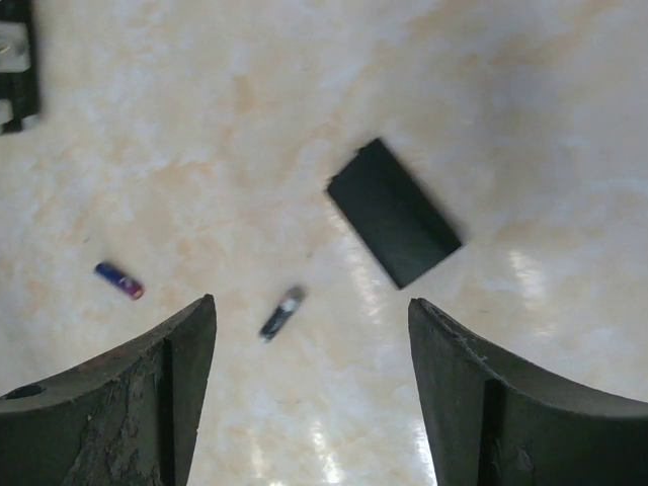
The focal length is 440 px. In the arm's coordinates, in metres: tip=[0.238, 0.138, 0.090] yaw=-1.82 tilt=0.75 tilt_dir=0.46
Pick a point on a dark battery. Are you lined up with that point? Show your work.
Dark battery: pixel (282, 312)
Going straight down, the gripper lands at: (388, 250)
Error right in the image ≈ -0.064 m
Error up in the image ≈ -0.050 m
Image right, in the arm's axes = (cos(yaw), sin(yaw)) = (cos(-1.82), sin(-1.82)) = (-0.247, -0.969)
Image up, in the arm's axes = (-sin(yaw), cos(yaw)) = (0.969, -0.247)
Move = error right × image right + error up × image up = -0.064 × (-0.247, -0.969) + (-0.050) × (0.969, -0.247) = (-0.033, 0.074) m
New position = tip + move = (0.238, 0.138) + (-0.033, 0.074) = (0.205, 0.212) m
Length of the move = √((-0.033)² + 0.074²) = 0.081 m
Lined up (within 0.02 m)? 0.081 ≥ 0.02, so no
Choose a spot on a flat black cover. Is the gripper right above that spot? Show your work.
Flat black cover: pixel (394, 213)
Going straight down, the gripper lands at: (388, 250)
Error right in the image ≈ 0.001 m
Error up in the image ≈ 0.019 m
Image right, in the arm's axes = (cos(yaw), sin(yaw)) = (cos(-1.82), sin(-1.82)) = (-0.247, -0.969)
Image up, in the arm's axes = (-sin(yaw), cos(yaw)) = (0.969, -0.247)
Move = error right × image right + error up × image up = 0.001 × (-0.247, -0.969) + 0.019 × (0.969, -0.247) = (0.018, -0.006) m
New position = tip + move = (0.238, 0.138) + (0.018, -0.006) = (0.256, 0.132) m
Length of the move = √(0.018² + (-0.006)²) = 0.019 m
Lined up (within 0.02 m)? 0.019 < 0.02, so yes
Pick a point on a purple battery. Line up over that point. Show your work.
Purple battery: pixel (118, 280)
Going straight down, the gripper lands at: (388, 250)
Error right in the image ≈ -0.210 m
Error up in the image ≈ -0.063 m
Image right, in the arm's axes = (cos(yaw), sin(yaw)) = (cos(-1.82), sin(-1.82)) = (-0.247, -0.969)
Image up, in the arm's axes = (-sin(yaw), cos(yaw)) = (0.969, -0.247)
Move = error right × image right + error up × image up = -0.210 × (-0.247, -0.969) + (-0.063) × (0.969, -0.247) = (-0.009, 0.219) m
New position = tip + move = (0.238, 0.138) + (-0.009, 0.219) = (0.229, 0.357) m
Length of the move = √((-0.009)² + 0.219²) = 0.219 m
Lined up before the move (within 0.02 m)? 0.219 ≥ 0.02, so no
